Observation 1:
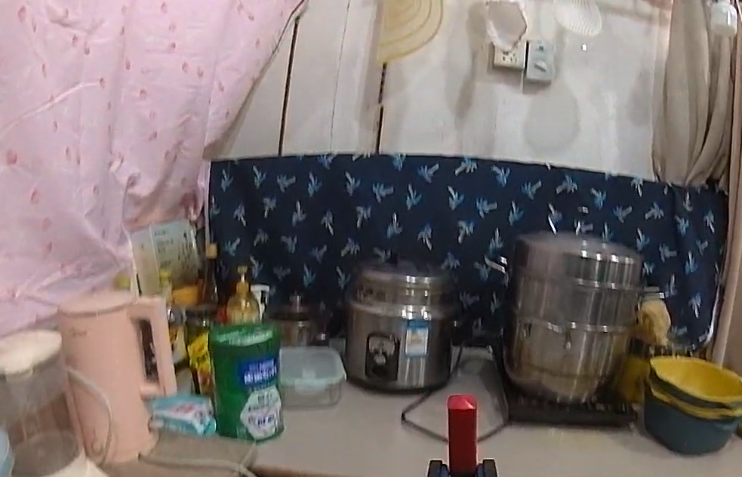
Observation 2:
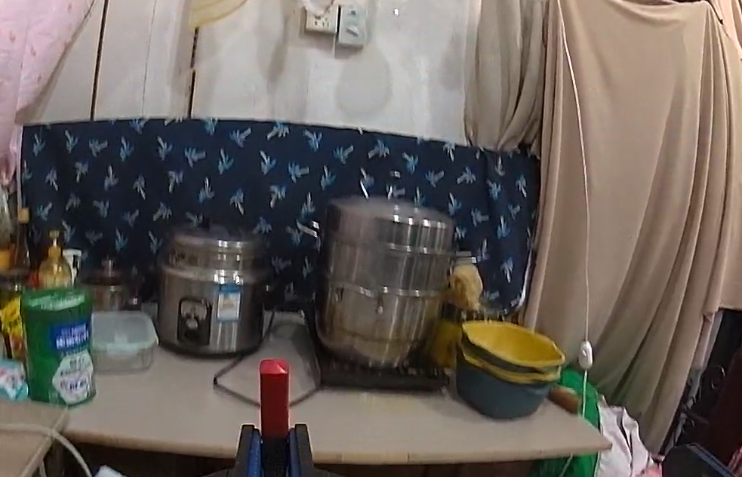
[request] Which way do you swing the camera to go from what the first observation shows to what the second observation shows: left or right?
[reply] Right.
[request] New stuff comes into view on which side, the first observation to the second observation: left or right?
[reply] Right.
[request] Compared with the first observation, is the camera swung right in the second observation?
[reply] Yes.
